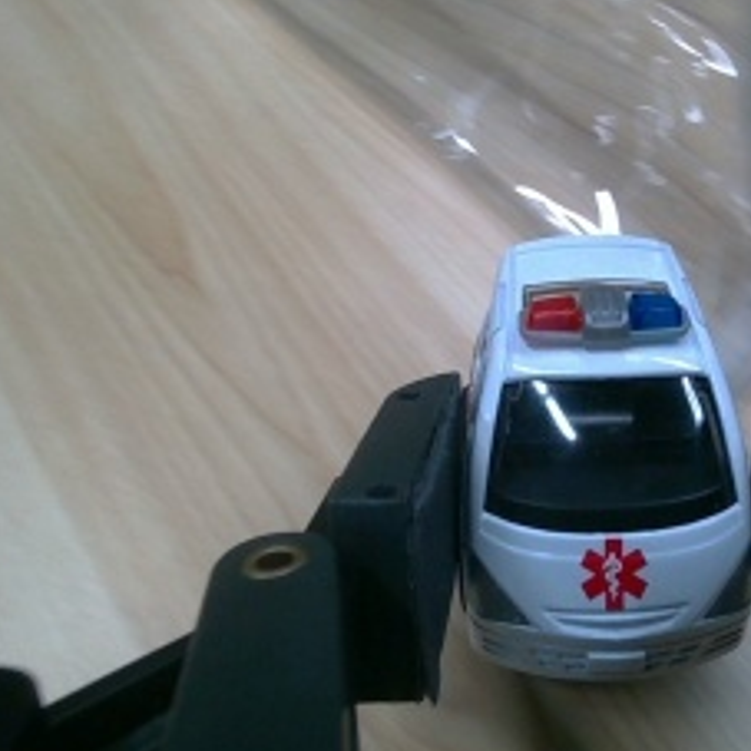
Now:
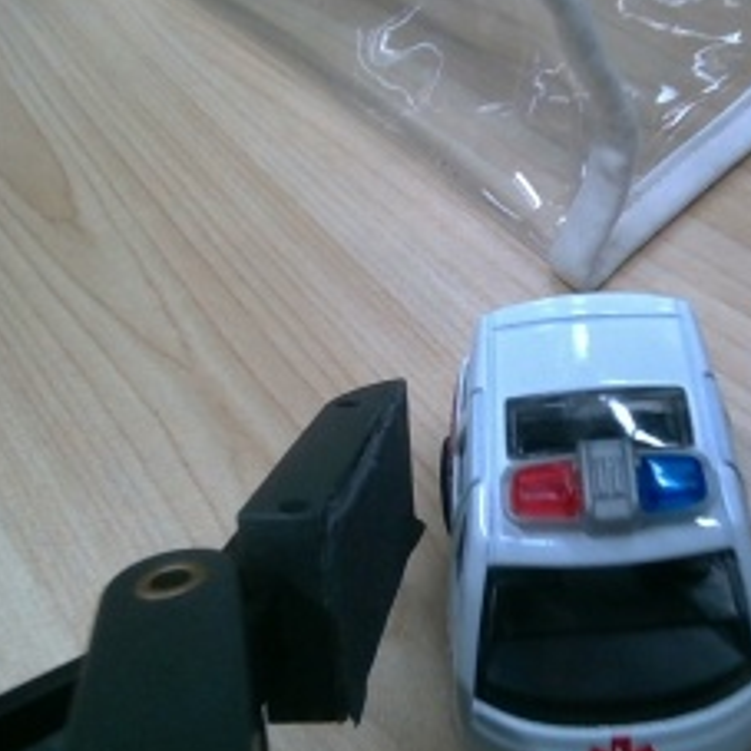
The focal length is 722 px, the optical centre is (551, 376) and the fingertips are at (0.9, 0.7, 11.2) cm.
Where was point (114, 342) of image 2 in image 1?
[234, 416]
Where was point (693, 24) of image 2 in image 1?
out of view
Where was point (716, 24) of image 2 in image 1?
out of view
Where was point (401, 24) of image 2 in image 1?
[517, 100]
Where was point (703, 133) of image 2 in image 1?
out of view
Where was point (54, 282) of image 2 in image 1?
[169, 342]
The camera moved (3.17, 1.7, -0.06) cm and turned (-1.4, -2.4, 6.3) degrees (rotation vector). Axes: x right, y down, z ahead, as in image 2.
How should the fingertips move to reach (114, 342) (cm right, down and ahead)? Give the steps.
Match in image 1: (234, 416)
Lens distortion: small
With the camera's turn undone = (234, 416) rotated by (1.4, 2.4, -6.3) degrees = (275, 430)
Parallax in x = 275 - 114 = 161 px
Pixels from centre = 275 - 551 = -276 px
Depth = (focal length * move right - pixels from centre * move ahead) / parallax = (722 * 3.17 - (-276) * (-0.06)) / 161 = (2288.74 - 16.56) / 161 = 2272.18 / 161 = 14.1 cm
Right of the camera = (x - centre x) * depth / focal length = (114 - 551) * 14.1 / 722 = -8.5 cm
Down from the camera = (y - centre y) * depth / focal length = (342 - 376) * 14.1 / 722 = -0.7 cm
Offset = (right, down, depth) - fingertips = (-8.5, -0.7, 14.1) - (0.9, 0.7, 11.2) = (-9.4, -1.4, 2.9) cm
Between the fingers? no
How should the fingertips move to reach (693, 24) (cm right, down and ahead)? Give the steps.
Match in image 1: out of view, so can't triangulate
Estimated depth ~ 19.0 cm
Right of the camera = (x - centre x) * depth / focal length = (693 - 551) * 19.0 / 722 = 3.7 cm
Down from the camera = (y - centre y) * depth / focal length = (24 - 376) * 19.0 / 722 = -9.3 cm
Offset = (right, down, depth) - fingertips = (3.7, -9.3, 19.0) - (0.9, 0.7, 11.2) = (2.8, -10.0, 7.8) cm
Between the fingers? no
